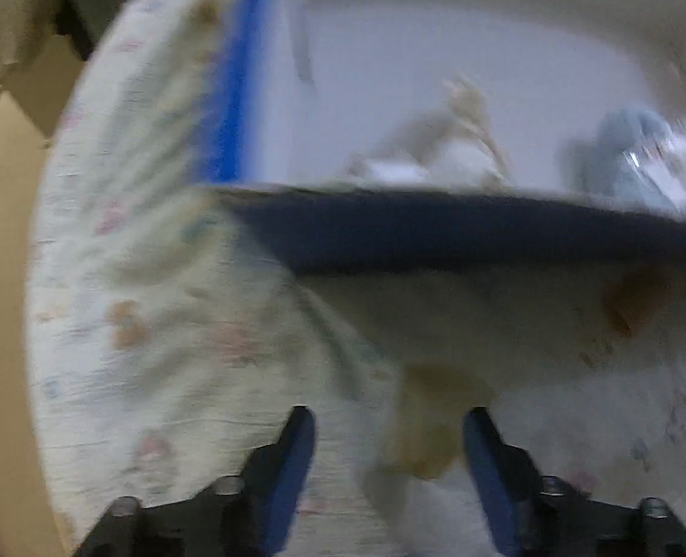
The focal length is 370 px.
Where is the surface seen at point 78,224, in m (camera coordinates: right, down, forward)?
(-0.168, -0.038, 0.190)

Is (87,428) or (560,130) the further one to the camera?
(560,130)

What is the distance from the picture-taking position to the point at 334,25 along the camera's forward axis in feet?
0.646

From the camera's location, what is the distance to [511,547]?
5.6 cm

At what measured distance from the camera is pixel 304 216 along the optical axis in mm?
74

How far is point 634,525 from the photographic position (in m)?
0.049

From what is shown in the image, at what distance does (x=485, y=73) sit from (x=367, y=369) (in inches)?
7.22

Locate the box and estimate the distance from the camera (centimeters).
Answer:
[237, 88], 6.7 centimeters

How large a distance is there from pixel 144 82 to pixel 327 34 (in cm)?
13.3

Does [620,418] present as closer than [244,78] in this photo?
No

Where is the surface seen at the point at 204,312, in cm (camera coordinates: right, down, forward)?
(-6.4, 1.4, 16.3)

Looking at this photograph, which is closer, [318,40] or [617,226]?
[617,226]

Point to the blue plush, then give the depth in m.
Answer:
(653, 160), 0.133 m

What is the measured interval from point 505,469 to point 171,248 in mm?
170

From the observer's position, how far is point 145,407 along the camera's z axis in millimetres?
149

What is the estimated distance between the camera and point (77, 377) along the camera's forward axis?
147 millimetres

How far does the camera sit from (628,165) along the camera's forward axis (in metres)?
0.140

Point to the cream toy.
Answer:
(454, 148)

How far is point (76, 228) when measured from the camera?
19.0 cm

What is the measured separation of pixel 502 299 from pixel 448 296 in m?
0.027
